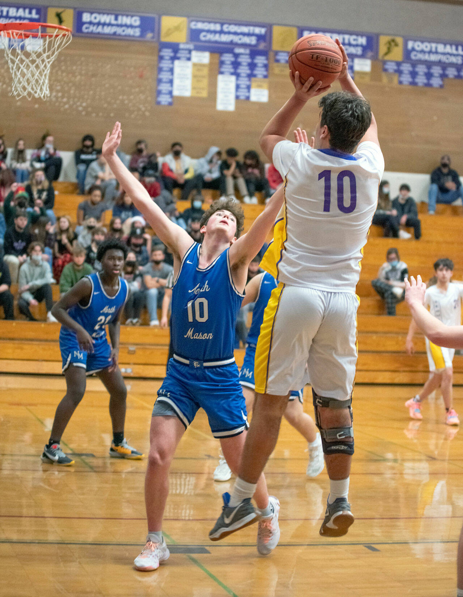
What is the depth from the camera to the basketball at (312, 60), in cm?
325.2
